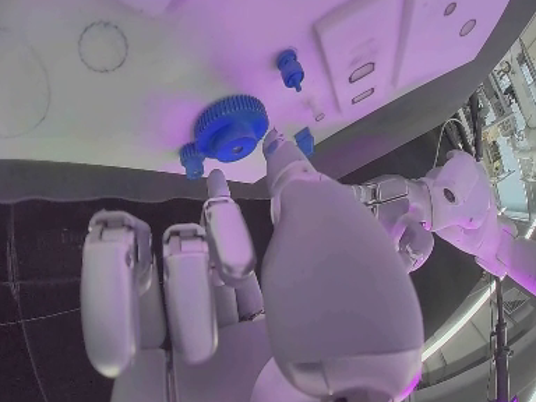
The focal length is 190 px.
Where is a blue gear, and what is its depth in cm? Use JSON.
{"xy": [228, 130], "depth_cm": 12.8}
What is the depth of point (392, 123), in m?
0.287
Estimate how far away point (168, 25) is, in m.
0.062
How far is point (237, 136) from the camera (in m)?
0.131
